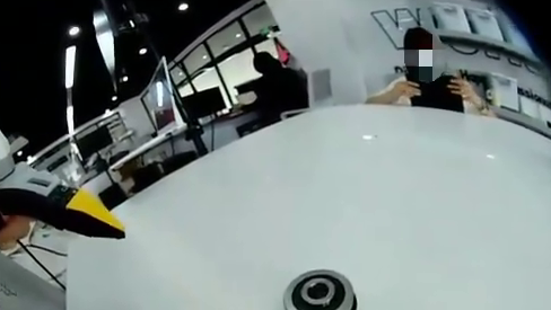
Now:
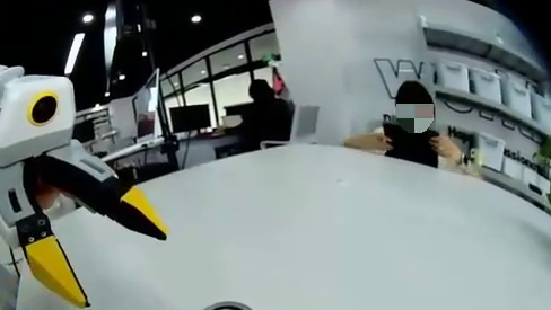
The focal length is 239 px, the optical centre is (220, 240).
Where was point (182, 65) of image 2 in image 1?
[182, 55]
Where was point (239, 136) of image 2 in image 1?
[257, 112]
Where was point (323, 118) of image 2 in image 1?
[336, 80]
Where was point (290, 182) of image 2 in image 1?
[328, 144]
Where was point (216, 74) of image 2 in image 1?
[218, 57]
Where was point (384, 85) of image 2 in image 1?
[387, 37]
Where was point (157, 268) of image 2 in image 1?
[218, 251]
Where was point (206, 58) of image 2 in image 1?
[203, 43]
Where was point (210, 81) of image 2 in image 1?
[214, 64]
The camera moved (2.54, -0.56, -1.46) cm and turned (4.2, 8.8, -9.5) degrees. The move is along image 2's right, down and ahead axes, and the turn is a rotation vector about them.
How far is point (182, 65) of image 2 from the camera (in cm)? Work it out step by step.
Same point in image 1: (182, 55)
Lens distortion: too large to triangulate
Estimated depth ≈ 298.4 cm
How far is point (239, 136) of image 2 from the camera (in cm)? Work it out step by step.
Same point in image 1: (257, 112)
Lens distortion: too large to triangulate
Estimated depth ≈ 179.9 cm
